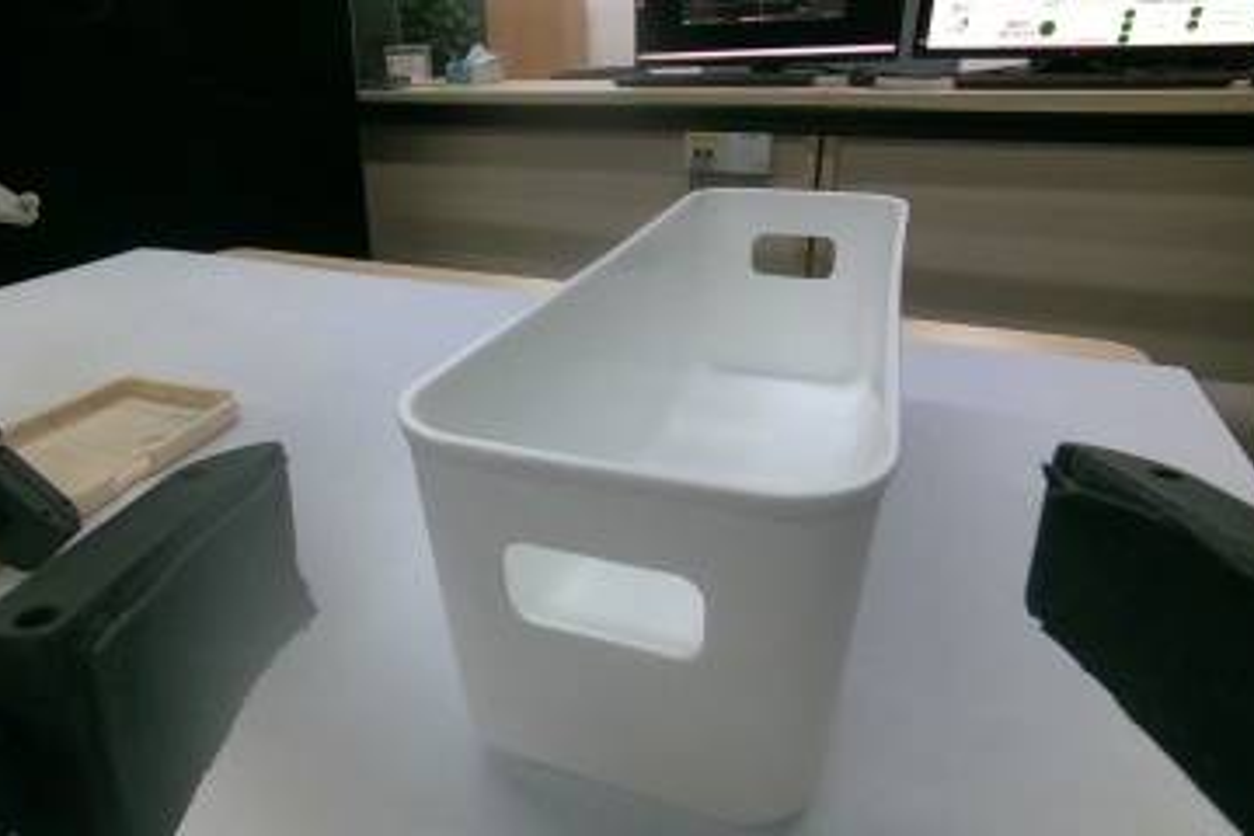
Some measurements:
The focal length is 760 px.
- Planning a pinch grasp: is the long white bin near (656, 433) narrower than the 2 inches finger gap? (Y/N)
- N
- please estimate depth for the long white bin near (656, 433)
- 342 millimeters
